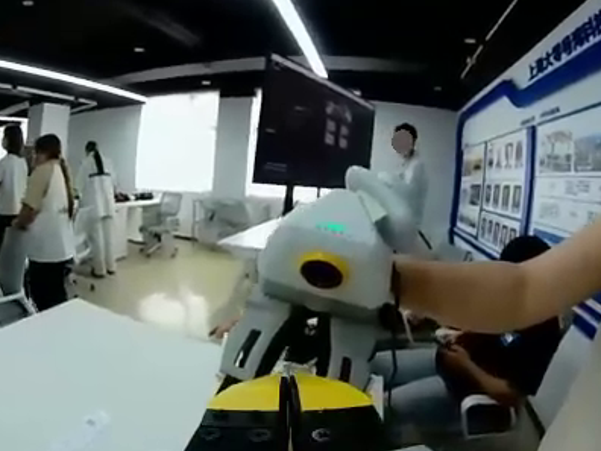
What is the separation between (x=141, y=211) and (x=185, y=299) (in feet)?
7.158

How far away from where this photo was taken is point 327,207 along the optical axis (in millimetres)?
173

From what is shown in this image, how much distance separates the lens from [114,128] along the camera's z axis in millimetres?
5256

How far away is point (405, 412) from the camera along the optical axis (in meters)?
1.040

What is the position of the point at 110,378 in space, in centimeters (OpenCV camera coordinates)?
(-49.6, 40.7, 66.8)

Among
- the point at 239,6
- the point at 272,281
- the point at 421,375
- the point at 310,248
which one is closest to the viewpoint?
the point at 310,248

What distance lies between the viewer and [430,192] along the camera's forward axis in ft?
14.765

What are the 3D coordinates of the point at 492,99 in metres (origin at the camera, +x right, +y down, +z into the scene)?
(2.126, -1.371, 2.881)

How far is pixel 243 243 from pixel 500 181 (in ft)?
8.097

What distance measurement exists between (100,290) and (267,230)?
196.3 centimetres

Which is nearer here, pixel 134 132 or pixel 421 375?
pixel 421 375

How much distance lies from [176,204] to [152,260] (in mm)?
964

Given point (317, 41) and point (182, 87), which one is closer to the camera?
point (317, 41)

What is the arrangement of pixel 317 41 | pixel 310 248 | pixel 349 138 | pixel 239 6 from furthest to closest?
1. pixel 317 41
2. pixel 239 6
3. pixel 349 138
4. pixel 310 248

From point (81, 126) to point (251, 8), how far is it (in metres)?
4.961

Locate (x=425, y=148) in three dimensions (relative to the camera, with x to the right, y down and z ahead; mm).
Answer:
(1895, -1159, 4497)

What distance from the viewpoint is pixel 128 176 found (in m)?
5.244

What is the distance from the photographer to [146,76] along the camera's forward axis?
4158 mm

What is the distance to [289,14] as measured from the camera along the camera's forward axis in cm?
213.5

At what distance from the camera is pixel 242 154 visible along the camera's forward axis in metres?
5.008

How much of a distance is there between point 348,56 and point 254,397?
3912 millimetres

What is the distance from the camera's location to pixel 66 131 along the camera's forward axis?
508.6cm
